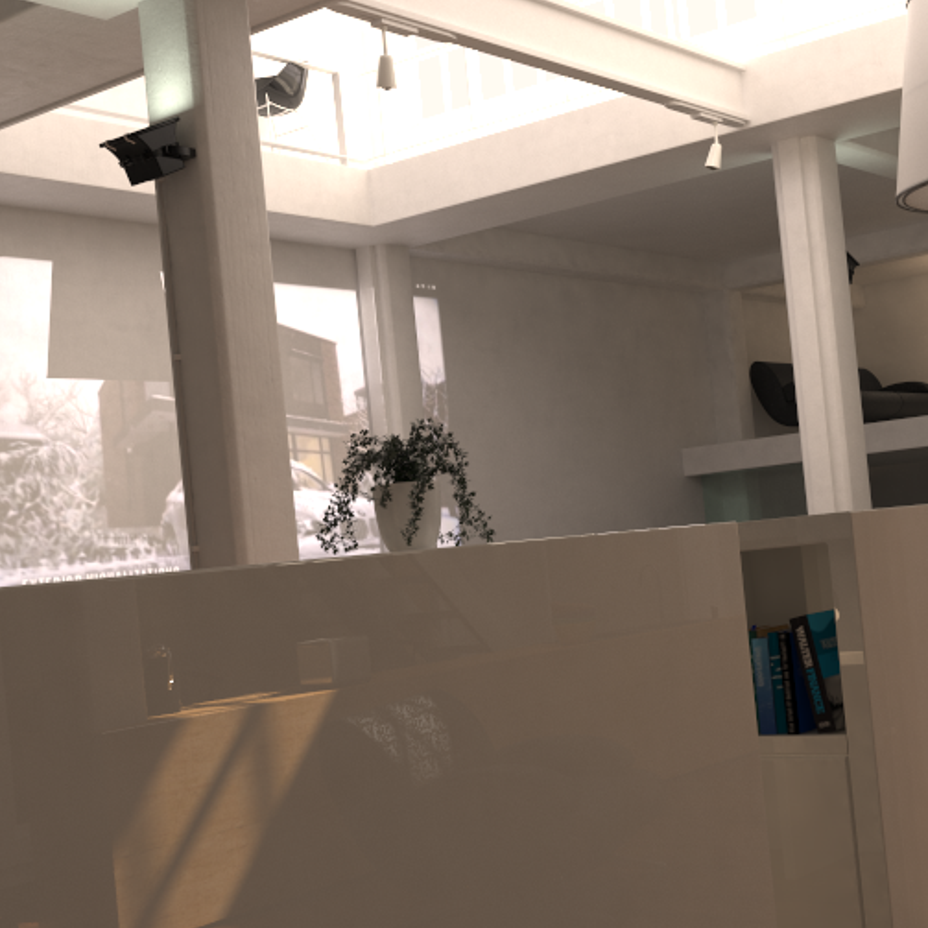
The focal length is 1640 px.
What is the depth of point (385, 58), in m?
9.354
